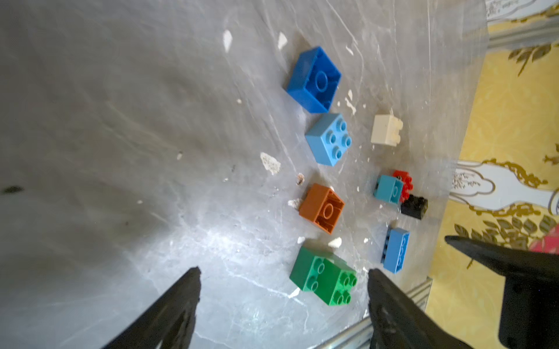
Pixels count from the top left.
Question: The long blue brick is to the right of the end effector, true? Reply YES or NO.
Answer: YES

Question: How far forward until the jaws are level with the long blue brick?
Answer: About 0.159 m, forward only.

